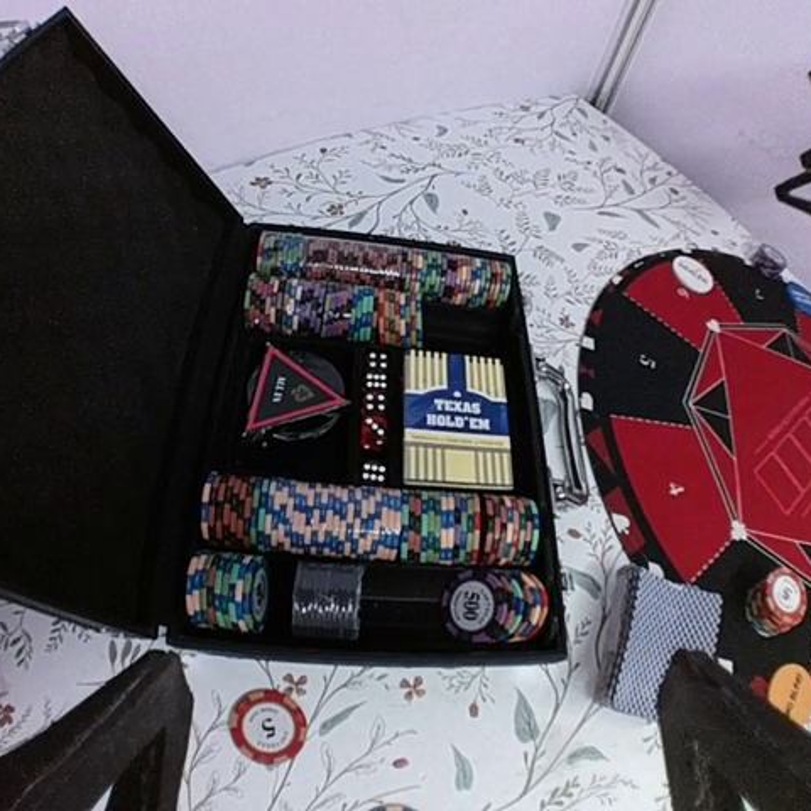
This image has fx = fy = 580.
Is the red chip located at (267, 722) located at the right of the gripper, in this picture? Nope.
Project the fingertip-to-red chip located at (267, 722) vector onto the approach axis: how long is it (cm)? Digits only. 9.6
